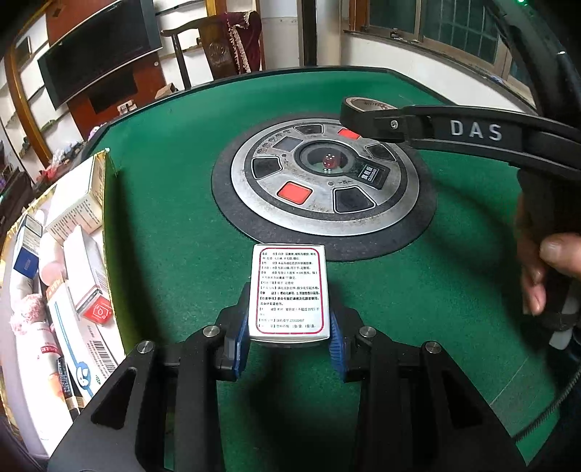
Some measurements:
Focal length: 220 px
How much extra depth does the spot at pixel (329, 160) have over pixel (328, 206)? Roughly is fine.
My estimate is 35 mm.
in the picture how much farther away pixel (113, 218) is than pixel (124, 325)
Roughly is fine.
79 mm.
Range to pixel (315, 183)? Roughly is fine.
Somewhere near 189 mm.
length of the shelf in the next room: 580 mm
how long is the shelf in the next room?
580 mm
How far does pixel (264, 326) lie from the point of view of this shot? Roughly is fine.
Roughly 85 mm from the viewpoint.
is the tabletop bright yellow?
no, the tabletop is green.
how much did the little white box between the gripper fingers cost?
i can't tell what it cost from a photo.
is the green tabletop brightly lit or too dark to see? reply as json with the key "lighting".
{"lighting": "brightly lit"}
